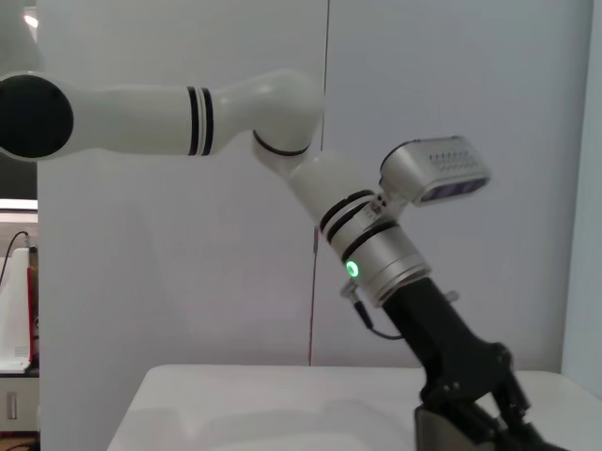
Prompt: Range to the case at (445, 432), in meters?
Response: The depth is 0.402 meters.

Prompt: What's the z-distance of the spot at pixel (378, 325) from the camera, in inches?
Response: Depth: 30.7 inches.

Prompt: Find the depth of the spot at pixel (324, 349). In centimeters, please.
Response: 77.6 centimeters.

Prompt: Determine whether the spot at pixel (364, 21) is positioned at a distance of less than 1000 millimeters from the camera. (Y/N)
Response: Y

